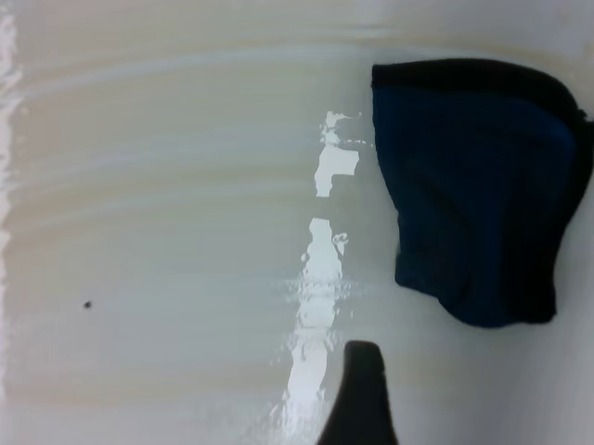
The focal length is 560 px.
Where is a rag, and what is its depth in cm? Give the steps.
Pixel: (478, 185)
Edge pixels: (480, 60), (493, 327)
Size in the image = √((493 − 480)² + (327 − 60)²) = 267 px
True size ≈ 13.2 cm
Depth = focal length × true size / size in the image = 560 × 13.2 / 267 = 27.7 cm
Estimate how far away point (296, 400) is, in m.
0.309
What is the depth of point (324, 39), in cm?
26.6
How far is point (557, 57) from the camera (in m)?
0.260
